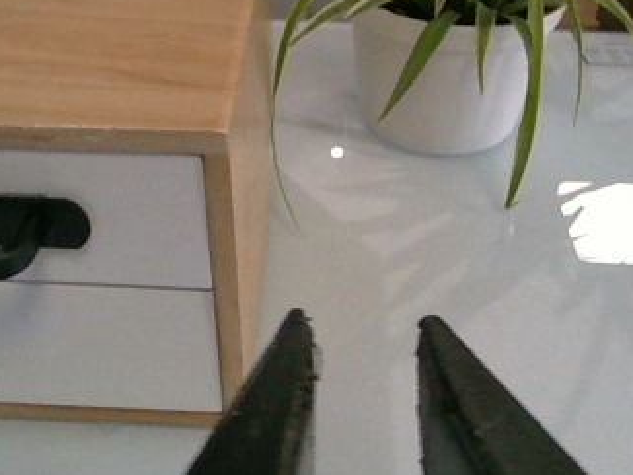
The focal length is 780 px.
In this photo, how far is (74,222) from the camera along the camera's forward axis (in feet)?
1.131

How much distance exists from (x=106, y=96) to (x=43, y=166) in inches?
1.58

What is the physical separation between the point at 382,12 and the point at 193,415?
1.040 feet

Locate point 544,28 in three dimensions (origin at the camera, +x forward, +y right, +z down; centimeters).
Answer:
(53.7, 16.0, -14.7)

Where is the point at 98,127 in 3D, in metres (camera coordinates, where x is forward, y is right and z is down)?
(0.315, -0.090, -0.045)

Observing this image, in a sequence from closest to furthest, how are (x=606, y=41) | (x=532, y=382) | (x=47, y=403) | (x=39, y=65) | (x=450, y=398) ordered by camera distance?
(x=450, y=398) → (x=39, y=65) → (x=47, y=403) → (x=532, y=382) → (x=606, y=41)

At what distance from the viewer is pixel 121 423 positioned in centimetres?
45.5

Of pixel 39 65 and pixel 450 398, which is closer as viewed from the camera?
pixel 450 398

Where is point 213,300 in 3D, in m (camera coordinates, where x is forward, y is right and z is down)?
(0.381, -0.050, 0.030)

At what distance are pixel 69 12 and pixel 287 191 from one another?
10.86 inches

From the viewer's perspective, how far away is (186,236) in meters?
0.352

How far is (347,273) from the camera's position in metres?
0.565

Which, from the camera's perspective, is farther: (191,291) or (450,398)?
(191,291)

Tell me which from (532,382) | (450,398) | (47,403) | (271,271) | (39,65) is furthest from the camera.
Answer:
(271,271)

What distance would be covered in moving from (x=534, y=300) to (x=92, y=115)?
351 millimetres

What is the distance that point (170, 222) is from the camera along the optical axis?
0.347 metres

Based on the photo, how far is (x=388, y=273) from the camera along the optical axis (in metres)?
0.567

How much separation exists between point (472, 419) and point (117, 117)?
267mm

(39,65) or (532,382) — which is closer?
(39,65)

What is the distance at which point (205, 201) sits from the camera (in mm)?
340

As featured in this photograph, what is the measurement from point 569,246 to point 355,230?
162 millimetres

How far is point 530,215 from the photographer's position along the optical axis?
61.9 centimetres

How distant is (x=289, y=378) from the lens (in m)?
0.085
